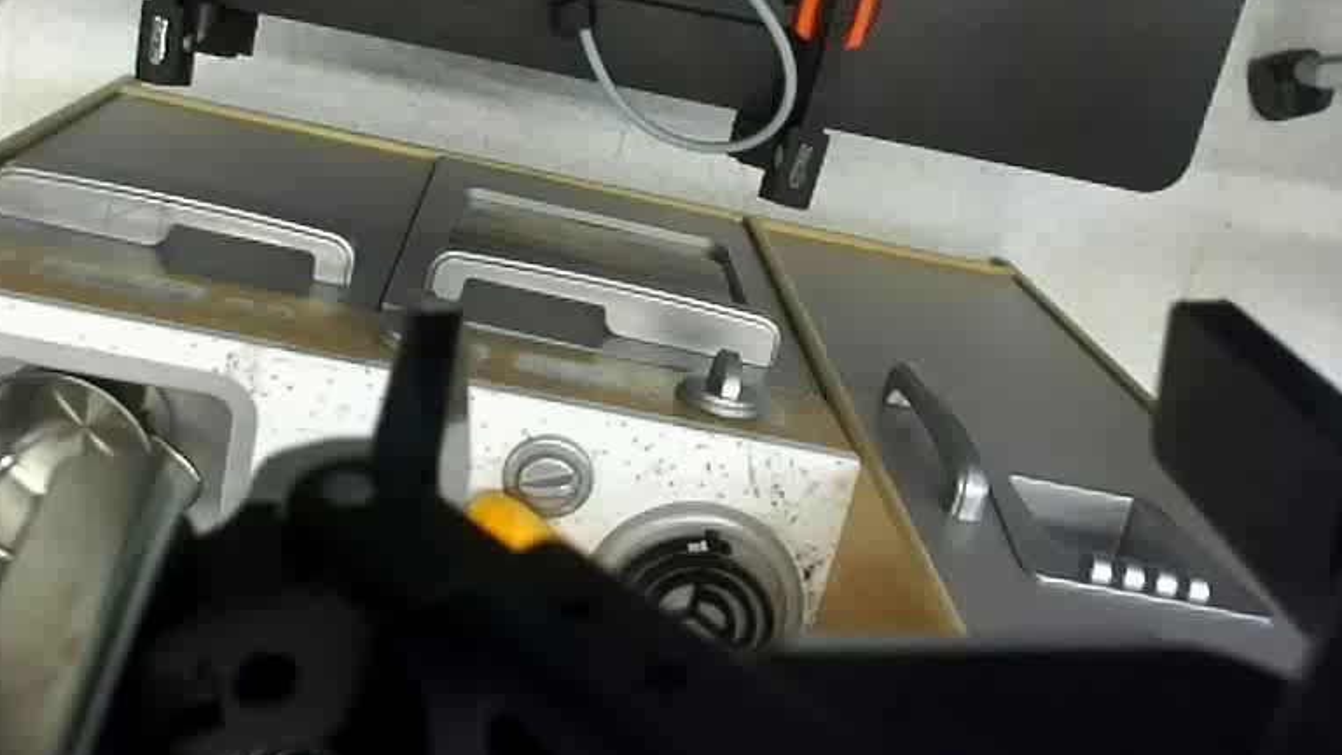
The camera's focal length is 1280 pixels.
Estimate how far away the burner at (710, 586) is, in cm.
75.4
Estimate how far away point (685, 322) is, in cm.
85.2
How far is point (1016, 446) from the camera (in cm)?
79.9
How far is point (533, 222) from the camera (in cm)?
101.3
